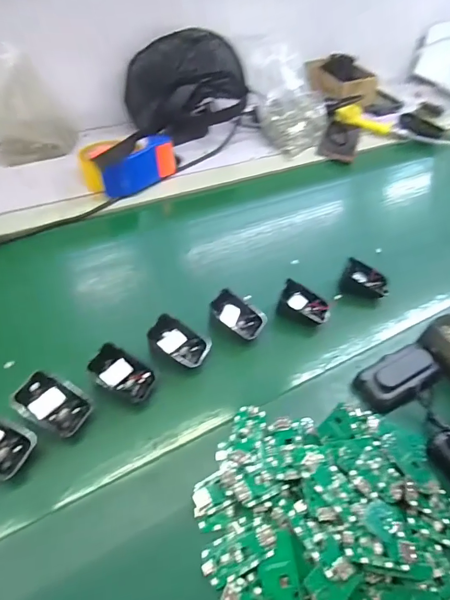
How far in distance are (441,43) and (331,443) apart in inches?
50.78

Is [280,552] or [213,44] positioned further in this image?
[213,44]

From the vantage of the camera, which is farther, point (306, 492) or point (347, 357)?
point (347, 357)

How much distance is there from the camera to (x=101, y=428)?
41.6 cm

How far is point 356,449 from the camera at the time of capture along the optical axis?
389 mm

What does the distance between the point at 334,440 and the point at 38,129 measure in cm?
73.0

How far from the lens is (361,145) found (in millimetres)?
870

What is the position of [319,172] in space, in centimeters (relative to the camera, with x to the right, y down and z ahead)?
(19.8, -26.9, 82.5)

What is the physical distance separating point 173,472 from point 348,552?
0.169m

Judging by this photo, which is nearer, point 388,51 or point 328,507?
point 328,507

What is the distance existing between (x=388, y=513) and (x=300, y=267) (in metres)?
0.350

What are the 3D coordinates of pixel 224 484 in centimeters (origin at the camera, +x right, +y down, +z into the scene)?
(0.0, 17.2, 36.4)

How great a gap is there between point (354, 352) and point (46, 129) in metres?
0.679

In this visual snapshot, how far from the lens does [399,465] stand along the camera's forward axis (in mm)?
390

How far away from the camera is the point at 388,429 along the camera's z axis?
0.418m

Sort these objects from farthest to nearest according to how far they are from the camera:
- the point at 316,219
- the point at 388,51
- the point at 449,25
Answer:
the point at 388,51
the point at 449,25
the point at 316,219

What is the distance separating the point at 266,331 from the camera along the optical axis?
511 millimetres

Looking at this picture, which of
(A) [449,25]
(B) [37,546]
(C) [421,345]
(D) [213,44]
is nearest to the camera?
(B) [37,546]

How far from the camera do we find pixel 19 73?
64.6 cm

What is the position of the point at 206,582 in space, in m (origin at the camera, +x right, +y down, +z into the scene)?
(-0.015, 0.233, 0.323)

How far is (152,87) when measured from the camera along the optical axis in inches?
31.71

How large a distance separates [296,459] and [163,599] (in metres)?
0.160

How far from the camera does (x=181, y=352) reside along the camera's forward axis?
0.458 meters
